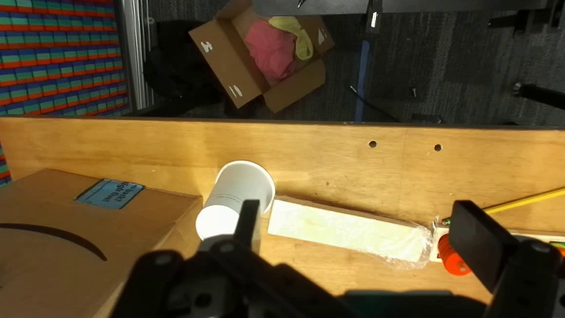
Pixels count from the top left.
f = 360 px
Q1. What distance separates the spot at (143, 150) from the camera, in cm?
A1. Roughly 52.5 centimeters from the viewpoint.

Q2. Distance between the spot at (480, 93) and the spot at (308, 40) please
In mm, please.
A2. The distance is about 684 millimeters.

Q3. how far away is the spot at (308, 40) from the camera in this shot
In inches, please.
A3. It's about 49.2 inches away.

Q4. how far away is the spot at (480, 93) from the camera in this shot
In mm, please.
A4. I'd estimate 1340 millimeters.

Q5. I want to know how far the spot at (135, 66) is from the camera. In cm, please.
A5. Close to 139.6 centimeters.

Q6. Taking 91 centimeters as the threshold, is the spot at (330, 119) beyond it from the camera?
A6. Yes

